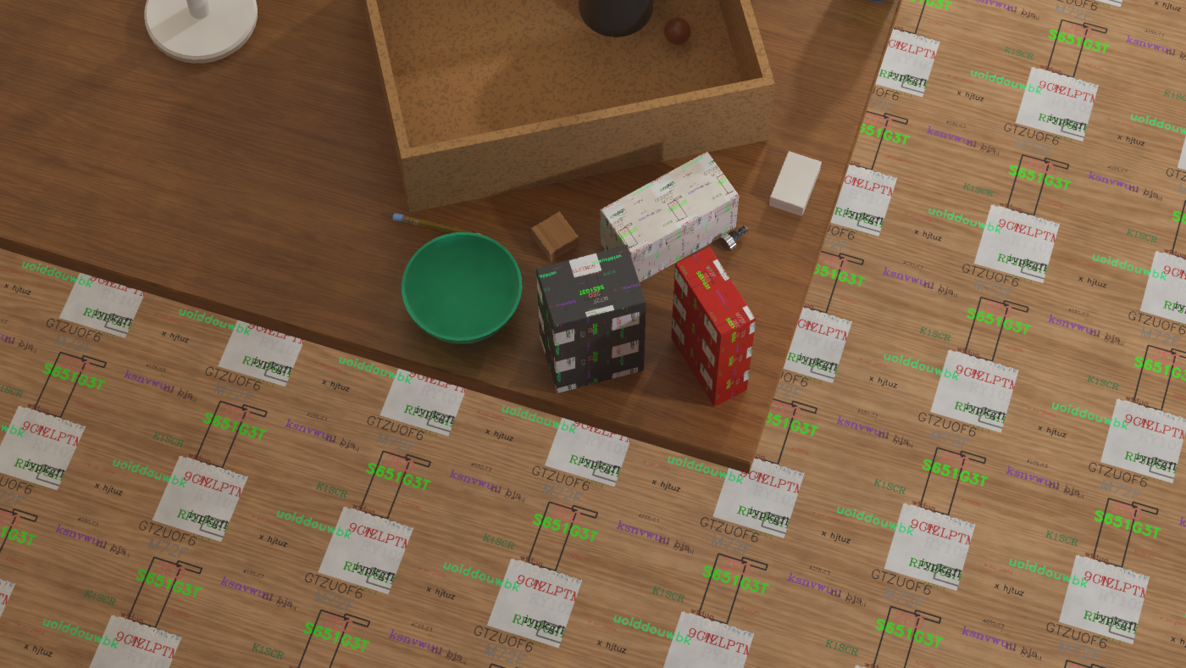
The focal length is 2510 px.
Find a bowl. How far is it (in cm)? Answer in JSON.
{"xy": [462, 287], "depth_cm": 266.6}
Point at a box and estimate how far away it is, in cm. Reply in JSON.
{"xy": [712, 326], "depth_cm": 246.6}
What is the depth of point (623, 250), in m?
2.502
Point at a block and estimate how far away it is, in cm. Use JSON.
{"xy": [555, 236], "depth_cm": 267.3}
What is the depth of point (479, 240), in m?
2.646
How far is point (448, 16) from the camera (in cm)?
280.9
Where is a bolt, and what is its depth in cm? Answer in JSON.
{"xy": [731, 239], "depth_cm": 267.2}
